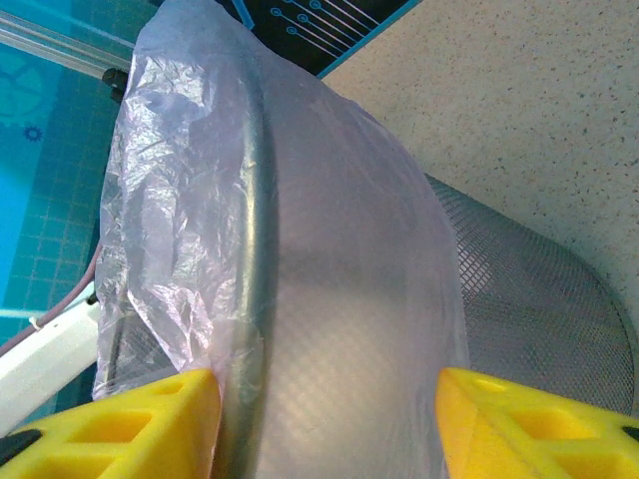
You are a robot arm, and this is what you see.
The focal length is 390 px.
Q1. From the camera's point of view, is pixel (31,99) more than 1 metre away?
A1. No

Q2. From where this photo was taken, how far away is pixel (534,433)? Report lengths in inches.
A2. 2.8 inches

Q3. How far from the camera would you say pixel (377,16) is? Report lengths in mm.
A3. 590 millimetres

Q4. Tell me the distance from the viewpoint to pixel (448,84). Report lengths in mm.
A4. 436 millimetres

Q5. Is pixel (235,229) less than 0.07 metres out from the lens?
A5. No

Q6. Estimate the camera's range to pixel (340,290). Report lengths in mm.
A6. 99 millimetres

